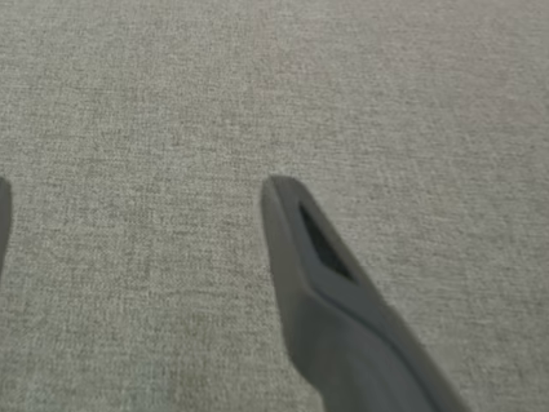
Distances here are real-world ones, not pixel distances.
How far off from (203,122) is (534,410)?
12.2 centimetres

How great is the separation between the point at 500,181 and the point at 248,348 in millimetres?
106

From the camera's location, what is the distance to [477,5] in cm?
31.5

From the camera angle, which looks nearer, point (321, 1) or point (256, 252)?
point (256, 252)

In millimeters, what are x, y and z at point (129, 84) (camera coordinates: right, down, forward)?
(-52, -43, 223)

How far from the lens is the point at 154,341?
0.163 metres

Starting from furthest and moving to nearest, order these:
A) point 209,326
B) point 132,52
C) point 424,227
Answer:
point 132,52
point 424,227
point 209,326

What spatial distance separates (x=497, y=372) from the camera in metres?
0.180

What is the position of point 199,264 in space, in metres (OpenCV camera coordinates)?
(-0.021, 0.017, 0.180)

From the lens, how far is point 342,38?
26.9 centimetres

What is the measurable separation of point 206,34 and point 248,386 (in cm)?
14.7

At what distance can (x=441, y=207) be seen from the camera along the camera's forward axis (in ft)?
0.693

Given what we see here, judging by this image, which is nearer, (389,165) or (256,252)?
(256,252)

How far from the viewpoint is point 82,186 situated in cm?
18.8

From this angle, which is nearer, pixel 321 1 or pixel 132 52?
pixel 132 52

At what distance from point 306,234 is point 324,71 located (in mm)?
166

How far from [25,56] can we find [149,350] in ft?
0.420

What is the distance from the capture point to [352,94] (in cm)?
24.1

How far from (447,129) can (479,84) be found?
0.116ft

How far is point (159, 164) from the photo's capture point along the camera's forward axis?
199mm

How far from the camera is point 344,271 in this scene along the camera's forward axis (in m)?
0.089

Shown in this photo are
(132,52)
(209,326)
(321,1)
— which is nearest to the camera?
(209,326)

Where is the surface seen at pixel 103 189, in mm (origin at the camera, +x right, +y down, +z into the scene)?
(-52, -4, 189)
